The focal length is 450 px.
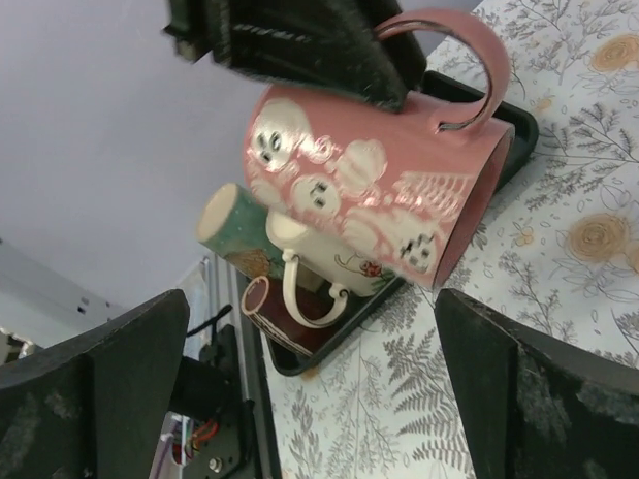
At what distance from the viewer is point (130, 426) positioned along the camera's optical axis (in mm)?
104

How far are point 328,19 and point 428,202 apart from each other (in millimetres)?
84

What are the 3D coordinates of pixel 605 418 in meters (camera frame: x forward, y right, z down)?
(0.064, 0.041, 0.026)

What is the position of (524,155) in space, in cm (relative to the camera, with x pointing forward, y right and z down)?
(37.3, 17.1, -7.0)

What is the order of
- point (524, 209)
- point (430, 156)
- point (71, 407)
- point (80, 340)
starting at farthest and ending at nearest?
point (524, 209) > point (430, 156) > point (80, 340) > point (71, 407)

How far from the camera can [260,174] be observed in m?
0.23

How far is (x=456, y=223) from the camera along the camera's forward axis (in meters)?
0.19

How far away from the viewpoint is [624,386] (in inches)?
2.66

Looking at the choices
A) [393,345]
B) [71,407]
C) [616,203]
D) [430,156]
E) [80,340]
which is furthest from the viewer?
[393,345]

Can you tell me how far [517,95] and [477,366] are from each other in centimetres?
40.5

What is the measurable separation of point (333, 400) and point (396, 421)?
7.6cm

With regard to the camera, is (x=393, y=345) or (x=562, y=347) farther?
(x=393, y=345)

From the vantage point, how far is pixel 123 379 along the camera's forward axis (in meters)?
0.10

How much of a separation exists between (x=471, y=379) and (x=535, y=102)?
38.5 centimetres

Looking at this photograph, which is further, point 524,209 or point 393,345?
point 393,345

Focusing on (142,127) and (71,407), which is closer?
(71,407)

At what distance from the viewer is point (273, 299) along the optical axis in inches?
16.82

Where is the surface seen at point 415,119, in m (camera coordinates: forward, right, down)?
(0.195, 0.042, -0.052)

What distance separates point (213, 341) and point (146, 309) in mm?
512

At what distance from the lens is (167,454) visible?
22.30 inches

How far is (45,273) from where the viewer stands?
1.279 ft

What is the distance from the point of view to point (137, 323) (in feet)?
0.36

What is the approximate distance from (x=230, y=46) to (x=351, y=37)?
0.05 m
